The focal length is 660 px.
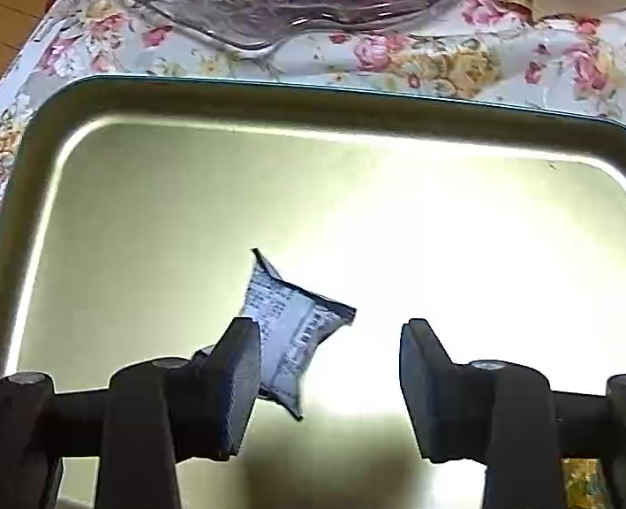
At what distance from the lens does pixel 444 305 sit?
29.4cm

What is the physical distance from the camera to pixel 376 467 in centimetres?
28.0

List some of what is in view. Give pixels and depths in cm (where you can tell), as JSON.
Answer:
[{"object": "shiny gold metal tray", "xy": [116, 170], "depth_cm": 32.5}, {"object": "small grey-white snack packet", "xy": [293, 330], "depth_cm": 27.5}, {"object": "glass dish", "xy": [240, 20]}]

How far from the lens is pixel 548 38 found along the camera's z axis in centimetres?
30.5

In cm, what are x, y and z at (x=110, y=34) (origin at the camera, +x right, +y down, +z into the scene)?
(-11.2, -11.8, 33.4)

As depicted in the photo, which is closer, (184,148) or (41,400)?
(41,400)

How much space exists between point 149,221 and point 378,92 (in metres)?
0.13

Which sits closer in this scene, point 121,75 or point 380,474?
point 380,474

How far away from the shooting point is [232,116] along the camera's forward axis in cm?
32.2

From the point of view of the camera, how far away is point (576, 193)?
30.0 centimetres

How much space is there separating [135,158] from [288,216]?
86 millimetres

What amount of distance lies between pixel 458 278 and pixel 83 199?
0.19 metres

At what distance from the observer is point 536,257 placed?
29.5cm

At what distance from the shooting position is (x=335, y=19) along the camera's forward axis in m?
0.31

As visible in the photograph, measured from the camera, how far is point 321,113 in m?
0.31

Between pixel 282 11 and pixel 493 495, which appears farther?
pixel 282 11

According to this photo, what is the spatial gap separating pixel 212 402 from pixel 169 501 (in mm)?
35

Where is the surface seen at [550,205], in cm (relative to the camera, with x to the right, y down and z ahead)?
(11.3, -2.2, 30.0)
